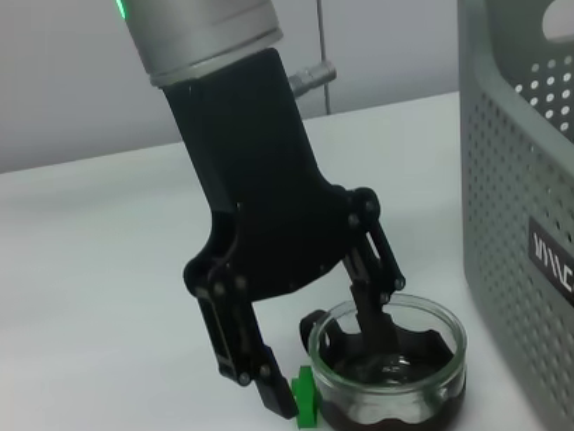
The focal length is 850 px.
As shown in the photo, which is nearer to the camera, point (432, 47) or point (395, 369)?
point (395, 369)

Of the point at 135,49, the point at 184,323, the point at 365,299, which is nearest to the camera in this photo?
the point at 365,299

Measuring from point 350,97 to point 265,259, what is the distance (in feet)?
1.470

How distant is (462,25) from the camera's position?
16.30 inches

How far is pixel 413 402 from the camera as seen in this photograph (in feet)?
1.259

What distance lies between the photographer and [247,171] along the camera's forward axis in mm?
333

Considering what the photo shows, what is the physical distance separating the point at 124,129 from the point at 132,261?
0.674 ft

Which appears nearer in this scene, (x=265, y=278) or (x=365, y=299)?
(x=265, y=278)

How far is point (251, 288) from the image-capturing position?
347 mm

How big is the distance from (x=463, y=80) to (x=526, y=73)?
0.071m

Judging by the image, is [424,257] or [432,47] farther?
[432,47]

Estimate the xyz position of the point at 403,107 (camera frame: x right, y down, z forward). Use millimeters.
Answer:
(100, -93, 739)

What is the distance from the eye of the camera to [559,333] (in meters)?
0.359

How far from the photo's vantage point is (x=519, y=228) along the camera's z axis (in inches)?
15.02

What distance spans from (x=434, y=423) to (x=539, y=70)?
0.704ft

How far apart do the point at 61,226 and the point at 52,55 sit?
16.4 cm

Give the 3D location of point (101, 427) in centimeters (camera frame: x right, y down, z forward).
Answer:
(-9.8, 11.2, 44.5)

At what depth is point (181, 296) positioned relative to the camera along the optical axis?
0.537m

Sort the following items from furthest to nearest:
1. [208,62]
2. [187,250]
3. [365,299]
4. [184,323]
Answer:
[187,250] → [184,323] → [365,299] → [208,62]

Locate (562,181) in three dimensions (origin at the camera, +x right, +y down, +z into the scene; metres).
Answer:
(0.106, -0.013, 0.334)

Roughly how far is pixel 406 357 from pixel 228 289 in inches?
5.37

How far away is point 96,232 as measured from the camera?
2.030 ft

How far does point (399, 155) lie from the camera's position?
2.185 ft
